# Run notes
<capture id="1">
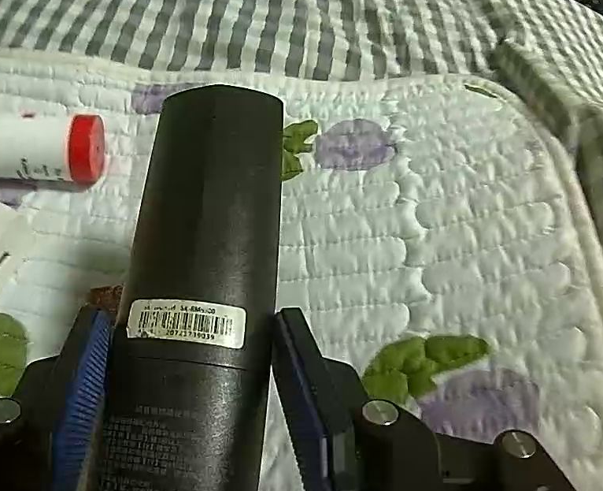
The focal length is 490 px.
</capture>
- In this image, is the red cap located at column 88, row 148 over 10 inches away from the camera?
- no
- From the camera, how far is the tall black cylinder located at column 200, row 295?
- 4.4 inches
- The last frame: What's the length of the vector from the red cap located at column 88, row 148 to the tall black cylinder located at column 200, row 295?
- 5.7 inches
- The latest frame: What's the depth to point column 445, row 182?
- 8.3 inches
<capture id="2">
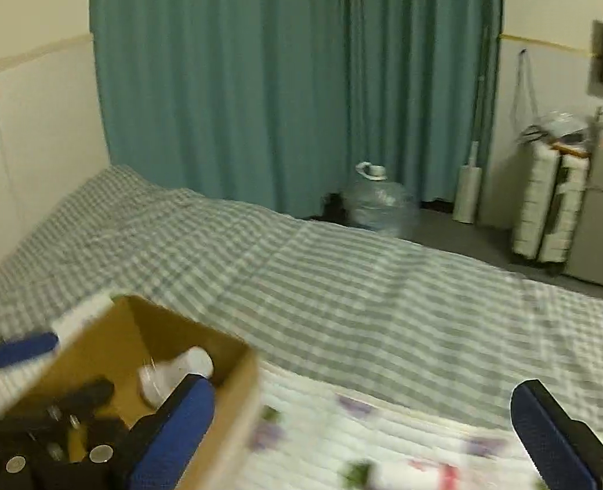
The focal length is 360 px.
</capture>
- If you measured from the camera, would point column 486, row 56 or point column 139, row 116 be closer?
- point column 139, row 116
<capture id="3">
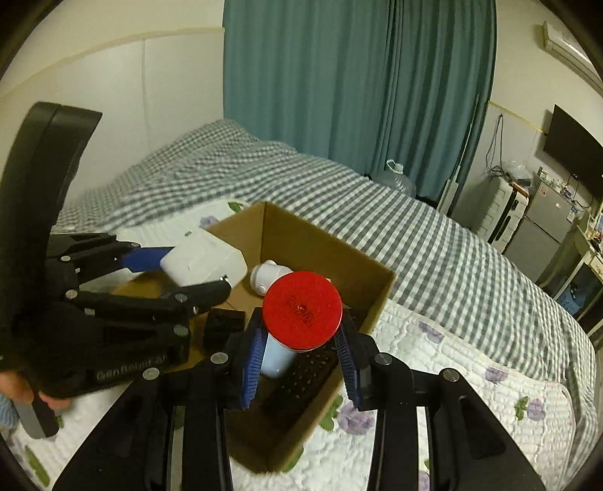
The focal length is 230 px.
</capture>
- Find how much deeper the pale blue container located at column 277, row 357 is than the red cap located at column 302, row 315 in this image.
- 5.2 inches
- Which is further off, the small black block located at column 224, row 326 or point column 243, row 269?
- the small black block located at column 224, row 326
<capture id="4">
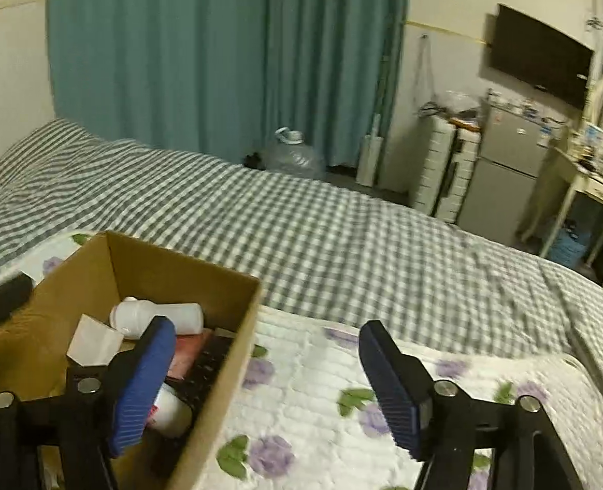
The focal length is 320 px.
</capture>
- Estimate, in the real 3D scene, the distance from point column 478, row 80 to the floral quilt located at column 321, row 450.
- 80.8 inches
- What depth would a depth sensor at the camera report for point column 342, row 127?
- 82.1 inches
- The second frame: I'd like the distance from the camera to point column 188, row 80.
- 47.5 inches
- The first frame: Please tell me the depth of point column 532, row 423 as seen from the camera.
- 5.3 inches
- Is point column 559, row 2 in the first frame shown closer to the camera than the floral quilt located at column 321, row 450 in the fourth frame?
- no
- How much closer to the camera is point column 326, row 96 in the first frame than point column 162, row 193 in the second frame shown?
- 21.8 inches
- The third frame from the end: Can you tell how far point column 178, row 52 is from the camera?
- 44.1 inches
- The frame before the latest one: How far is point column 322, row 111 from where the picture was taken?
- 49.6 inches
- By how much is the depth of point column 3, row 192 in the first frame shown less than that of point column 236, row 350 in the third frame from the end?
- 3.8 inches
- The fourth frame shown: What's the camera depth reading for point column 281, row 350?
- 13.2 inches
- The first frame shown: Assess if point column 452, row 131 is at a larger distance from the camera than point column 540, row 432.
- yes
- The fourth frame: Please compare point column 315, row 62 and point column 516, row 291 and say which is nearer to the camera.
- point column 516, row 291
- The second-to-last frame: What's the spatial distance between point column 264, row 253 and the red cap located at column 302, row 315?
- 9.7 inches
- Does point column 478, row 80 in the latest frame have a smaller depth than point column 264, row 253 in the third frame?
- no
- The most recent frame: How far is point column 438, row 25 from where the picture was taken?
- 58.0 inches
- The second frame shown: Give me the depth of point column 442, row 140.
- 77.5 inches
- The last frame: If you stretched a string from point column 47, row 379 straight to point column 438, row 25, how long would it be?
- 87.2 inches
